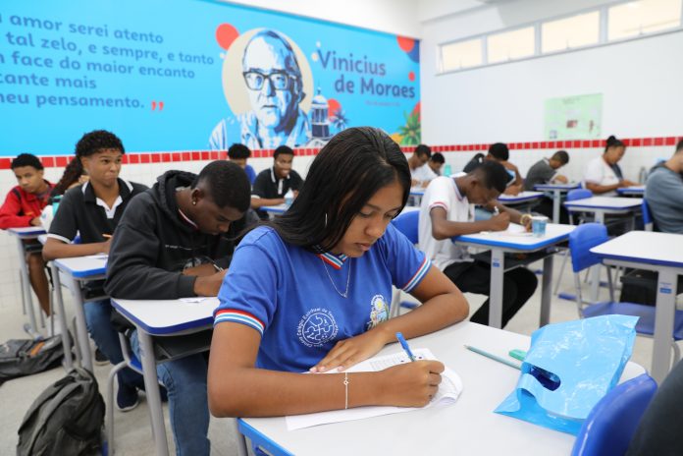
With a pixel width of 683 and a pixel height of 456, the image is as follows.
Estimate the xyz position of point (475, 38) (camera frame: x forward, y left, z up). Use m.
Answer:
(7.40, -2.18, 3.08)

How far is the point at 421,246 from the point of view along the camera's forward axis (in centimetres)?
289

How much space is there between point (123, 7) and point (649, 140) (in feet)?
21.3

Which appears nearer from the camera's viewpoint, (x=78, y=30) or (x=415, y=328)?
(x=415, y=328)

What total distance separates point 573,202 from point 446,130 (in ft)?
12.9

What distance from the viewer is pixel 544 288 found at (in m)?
2.78

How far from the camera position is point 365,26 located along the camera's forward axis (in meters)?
7.08

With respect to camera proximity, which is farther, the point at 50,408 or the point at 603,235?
the point at 603,235

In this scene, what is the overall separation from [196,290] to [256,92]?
4.74 meters

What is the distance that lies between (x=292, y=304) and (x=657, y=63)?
659 centimetres

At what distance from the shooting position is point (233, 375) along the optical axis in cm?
85

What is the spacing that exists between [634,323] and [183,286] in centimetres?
139

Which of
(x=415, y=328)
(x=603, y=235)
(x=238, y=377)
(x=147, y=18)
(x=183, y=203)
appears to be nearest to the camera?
(x=238, y=377)

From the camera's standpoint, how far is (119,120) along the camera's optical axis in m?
4.86

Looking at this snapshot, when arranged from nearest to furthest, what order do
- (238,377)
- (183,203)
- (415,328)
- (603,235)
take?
(238,377) → (415,328) → (183,203) → (603,235)

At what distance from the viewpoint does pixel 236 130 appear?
18.9 ft

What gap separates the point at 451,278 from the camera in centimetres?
268

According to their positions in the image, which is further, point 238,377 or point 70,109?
point 70,109

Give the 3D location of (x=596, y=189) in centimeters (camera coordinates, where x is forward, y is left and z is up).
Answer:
(567, -318, 48)

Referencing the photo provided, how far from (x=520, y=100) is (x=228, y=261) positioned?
6.37m

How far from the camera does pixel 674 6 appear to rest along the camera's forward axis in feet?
18.1

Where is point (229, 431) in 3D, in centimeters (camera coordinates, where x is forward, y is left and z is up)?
(212, 53, -95)

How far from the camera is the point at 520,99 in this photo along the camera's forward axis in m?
6.97
